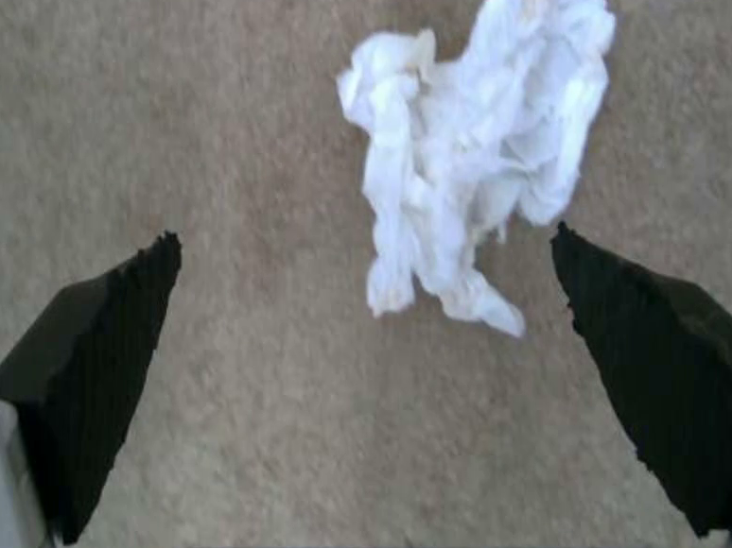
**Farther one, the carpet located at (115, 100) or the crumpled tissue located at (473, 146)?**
The carpet is deeper.

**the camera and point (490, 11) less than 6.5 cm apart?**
No.

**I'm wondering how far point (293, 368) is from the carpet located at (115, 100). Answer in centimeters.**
My estimate is 12.0 cm.

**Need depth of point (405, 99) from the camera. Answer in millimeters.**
153 mm or so.

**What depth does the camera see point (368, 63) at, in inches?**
I'd say 6.0 in.

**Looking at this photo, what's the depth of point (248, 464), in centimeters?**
Somewhere near 19.9 cm.

